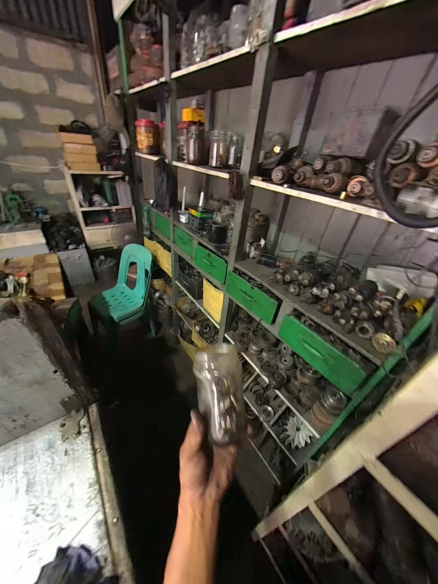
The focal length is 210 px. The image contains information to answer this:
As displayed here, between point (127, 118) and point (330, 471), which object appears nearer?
point (330, 471)

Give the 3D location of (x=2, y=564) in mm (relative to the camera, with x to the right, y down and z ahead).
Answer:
(-401, 504, 383)

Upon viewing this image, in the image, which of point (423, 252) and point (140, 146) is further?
point (140, 146)

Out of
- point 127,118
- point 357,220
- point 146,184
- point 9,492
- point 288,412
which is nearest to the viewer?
point 9,492

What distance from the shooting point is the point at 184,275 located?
58.09 inches

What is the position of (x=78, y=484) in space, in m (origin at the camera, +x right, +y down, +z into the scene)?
(-0.320, 0.439, 0.471)

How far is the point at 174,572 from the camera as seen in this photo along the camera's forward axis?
26.6cm

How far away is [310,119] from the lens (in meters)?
0.767

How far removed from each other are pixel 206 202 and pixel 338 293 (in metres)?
1.108

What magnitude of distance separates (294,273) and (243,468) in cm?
123.5

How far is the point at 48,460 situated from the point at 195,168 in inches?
45.89

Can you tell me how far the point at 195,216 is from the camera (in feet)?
3.741

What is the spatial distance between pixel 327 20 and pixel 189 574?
99.8cm

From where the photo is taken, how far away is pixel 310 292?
2.234 ft

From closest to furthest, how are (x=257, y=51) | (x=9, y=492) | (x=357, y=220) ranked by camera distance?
(x=9, y=492), (x=257, y=51), (x=357, y=220)

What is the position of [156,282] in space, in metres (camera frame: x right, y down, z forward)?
(-0.603, -0.087, 1.993)

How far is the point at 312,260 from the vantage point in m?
0.889

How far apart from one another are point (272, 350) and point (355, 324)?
46.2 cm

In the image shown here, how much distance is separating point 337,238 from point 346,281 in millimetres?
258

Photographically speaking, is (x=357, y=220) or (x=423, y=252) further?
(x=357, y=220)

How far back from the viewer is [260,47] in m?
0.556

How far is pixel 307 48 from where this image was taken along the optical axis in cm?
54.1

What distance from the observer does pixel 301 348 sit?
0.667m
